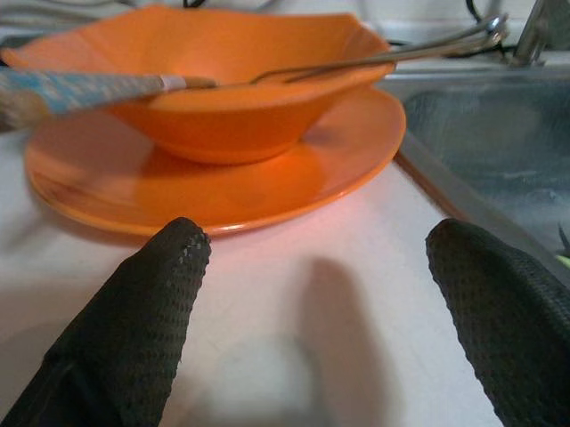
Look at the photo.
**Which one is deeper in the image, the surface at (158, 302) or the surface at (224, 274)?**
The surface at (224, 274)

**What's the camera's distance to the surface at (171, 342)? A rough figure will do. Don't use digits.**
Three inches

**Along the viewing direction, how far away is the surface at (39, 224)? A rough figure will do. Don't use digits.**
Six inches

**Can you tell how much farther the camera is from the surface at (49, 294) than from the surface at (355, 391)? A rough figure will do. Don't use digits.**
One inch

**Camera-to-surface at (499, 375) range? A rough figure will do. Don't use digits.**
Three inches

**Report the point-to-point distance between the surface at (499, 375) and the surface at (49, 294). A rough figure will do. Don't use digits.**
Six inches

